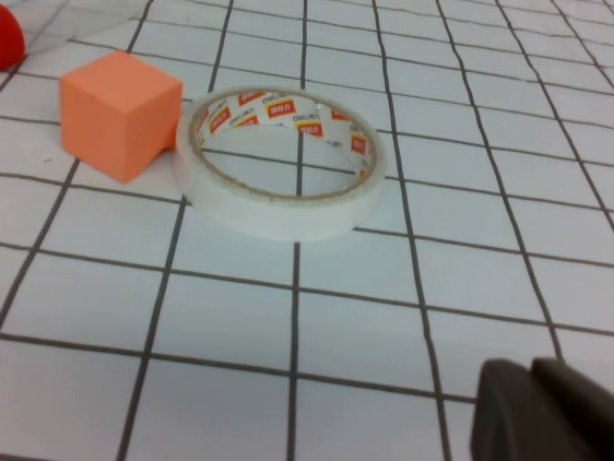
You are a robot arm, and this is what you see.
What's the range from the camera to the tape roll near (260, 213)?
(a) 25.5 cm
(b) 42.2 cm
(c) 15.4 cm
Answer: (a) 25.5 cm
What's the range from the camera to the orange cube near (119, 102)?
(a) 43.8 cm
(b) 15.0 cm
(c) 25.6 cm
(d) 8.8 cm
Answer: (c) 25.6 cm
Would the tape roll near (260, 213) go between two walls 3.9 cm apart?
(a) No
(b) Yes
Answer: (a) No
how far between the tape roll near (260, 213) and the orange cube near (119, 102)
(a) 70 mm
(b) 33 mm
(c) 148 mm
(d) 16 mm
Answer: (a) 70 mm
